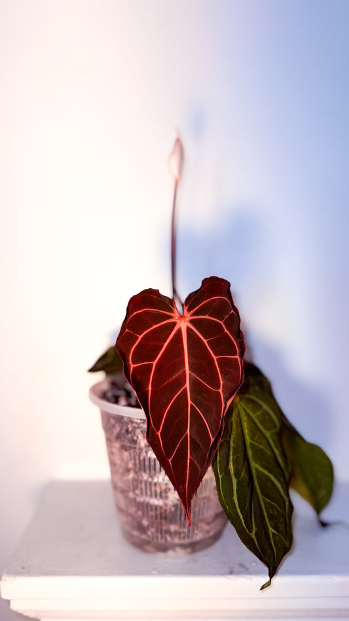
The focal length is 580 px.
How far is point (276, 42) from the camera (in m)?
0.546
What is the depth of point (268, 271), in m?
0.572
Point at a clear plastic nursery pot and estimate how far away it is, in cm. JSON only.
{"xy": [152, 487], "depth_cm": 45.5}
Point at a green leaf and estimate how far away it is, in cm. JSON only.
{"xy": [256, 473], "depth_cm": 42.6}
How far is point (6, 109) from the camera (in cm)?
55.8
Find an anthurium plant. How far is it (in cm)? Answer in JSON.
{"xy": [217, 410], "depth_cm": 37.7}
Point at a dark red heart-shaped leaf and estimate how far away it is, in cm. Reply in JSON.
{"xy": [183, 375], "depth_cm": 38.8}
